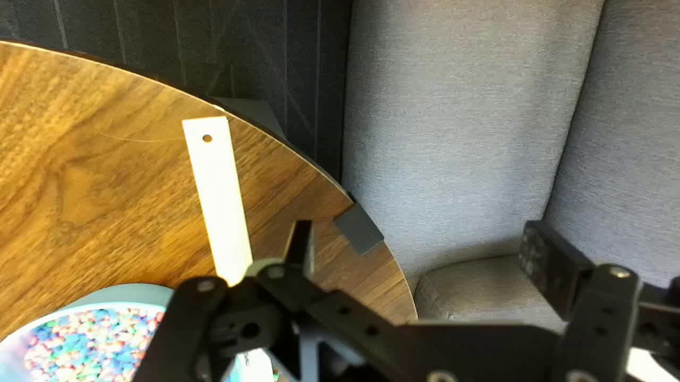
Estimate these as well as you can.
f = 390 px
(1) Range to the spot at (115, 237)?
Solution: It's about 296 mm away.
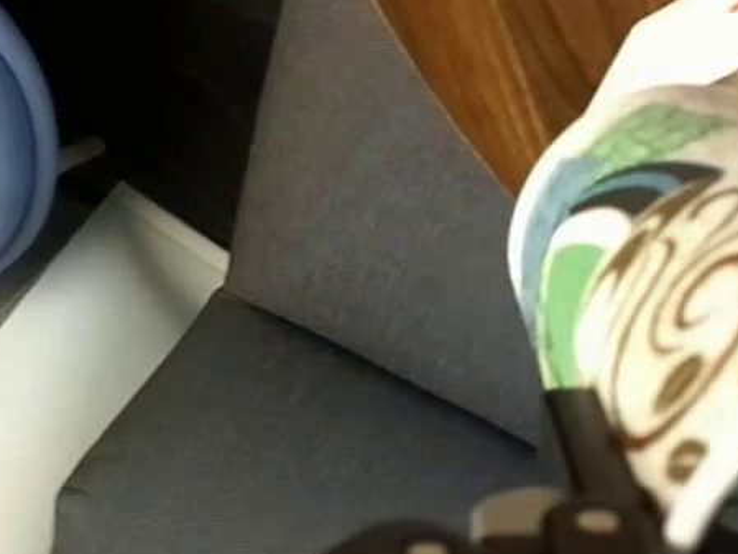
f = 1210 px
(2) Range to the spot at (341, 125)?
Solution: It's about 1250 mm away.
